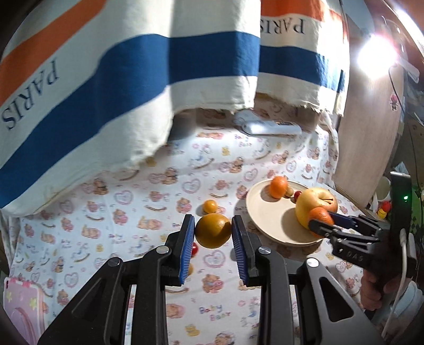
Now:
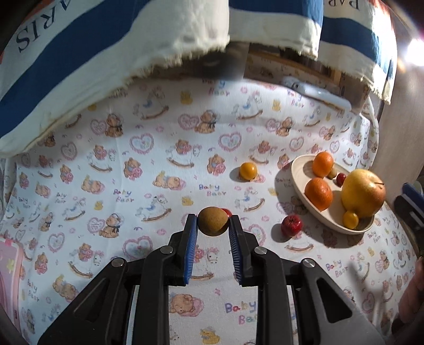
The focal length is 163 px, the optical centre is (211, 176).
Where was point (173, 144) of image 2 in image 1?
[147, 195]
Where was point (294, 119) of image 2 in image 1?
[244, 157]
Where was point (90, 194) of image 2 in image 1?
[90, 239]
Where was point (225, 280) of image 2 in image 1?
[198, 292]
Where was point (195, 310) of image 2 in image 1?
[179, 313]
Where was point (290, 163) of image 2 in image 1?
[247, 193]
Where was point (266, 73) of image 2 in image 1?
[220, 114]
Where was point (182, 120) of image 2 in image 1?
[151, 178]
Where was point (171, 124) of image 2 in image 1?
[143, 182]
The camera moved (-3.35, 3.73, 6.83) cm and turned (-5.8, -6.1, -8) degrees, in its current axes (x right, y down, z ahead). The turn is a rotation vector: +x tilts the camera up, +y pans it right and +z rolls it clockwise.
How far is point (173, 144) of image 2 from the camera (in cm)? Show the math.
Same point in image 1: (147, 195)
Lens distortion: small
Corrected for the turn = (147, 195) rotated by (5.8, 6.1, 8) degrees = (166, 171)
Parallax in y = 171 − 144 = 27 px
Pixels from centre = 171 − 176 = -5 px
Depth = (focal length × move down − pixels from centre × move ahead) / parallax = (163 × 3.73 − (-5) × 6.83) / 27 = (607.99 − (-34.15)) / 27 = 642.14 / 27 = 23.8 cm
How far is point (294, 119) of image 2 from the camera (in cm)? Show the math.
Same point in image 1: (244, 157)
Lens distortion: too large to triangulate
Estimated depth ≈ 23.4 cm
